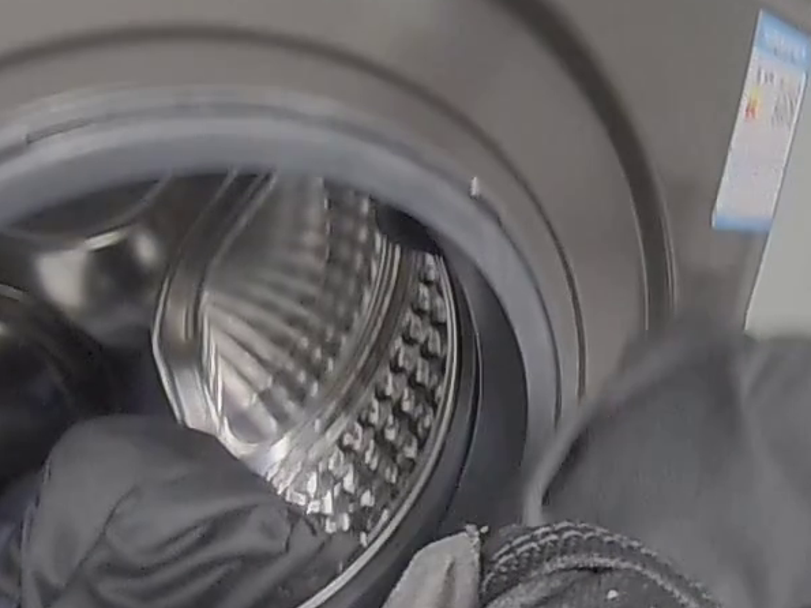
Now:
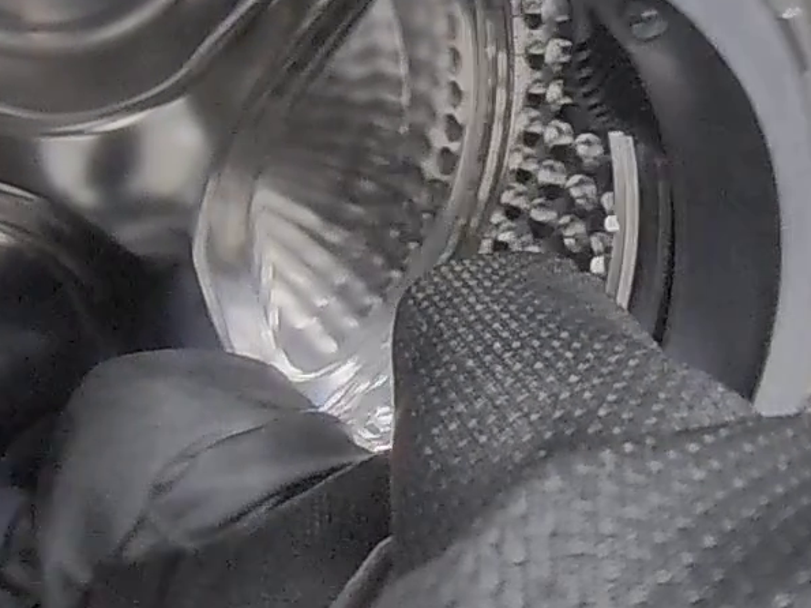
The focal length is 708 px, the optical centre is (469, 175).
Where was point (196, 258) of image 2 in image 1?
[154, 347]
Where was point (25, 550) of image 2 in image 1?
[11, 564]
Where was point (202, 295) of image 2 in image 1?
[158, 375]
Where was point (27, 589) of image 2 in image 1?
[12, 595]
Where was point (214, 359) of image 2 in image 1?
[164, 424]
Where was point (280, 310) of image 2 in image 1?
[226, 392]
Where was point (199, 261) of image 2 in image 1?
[156, 349]
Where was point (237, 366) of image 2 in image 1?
[184, 432]
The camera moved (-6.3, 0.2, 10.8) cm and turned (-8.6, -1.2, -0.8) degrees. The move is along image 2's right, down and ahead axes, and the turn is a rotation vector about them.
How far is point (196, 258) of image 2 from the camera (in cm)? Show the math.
In image 1: (154, 347)
Lens distortion: too large to triangulate
Estimated depth ≈ 39.4 cm
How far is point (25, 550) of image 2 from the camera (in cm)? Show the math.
In image 1: (11, 564)
Lens distortion: too large to triangulate
Estimated depth ≈ 25.0 cm
